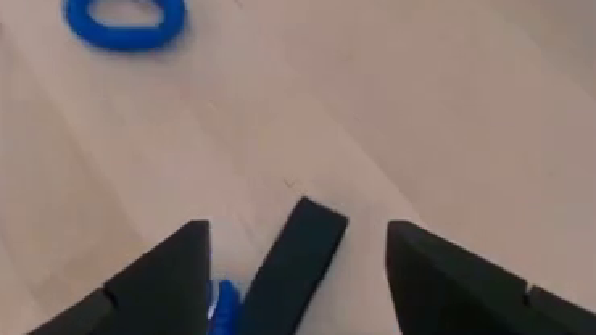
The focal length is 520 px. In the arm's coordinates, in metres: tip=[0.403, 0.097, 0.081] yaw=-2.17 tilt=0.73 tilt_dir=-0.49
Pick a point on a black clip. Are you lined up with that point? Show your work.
Black clip: at (292, 276)
Spot straight below the gripper: (307, 288)
Error right in the picture ≈ -0.006 m
Error up in the picture ≈ 0.005 m
Picture right, in the arm's axes = (cos(yaw), sin(yaw)) = (cos(-2.17), sin(-2.17)) = (-0.564, -0.826)
Picture up, in the arm's axes = (-sin(yaw), cos(yaw)) = (0.826, -0.564)
Move = error right × picture right + error up × picture up = -0.006 × (-0.564, -0.826) + 0.005 × (0.826, -0.564) = (0.008, 0.002) m
Target = tip + move = (0.403, 0.097) + (0.008, 0.002) = (0.411, 0.099) m
Length of the move = √(0.008² + 0.002²) = 0.008 m
Lined up (within 0.02 m)? 0.008 < 0.02, so yes
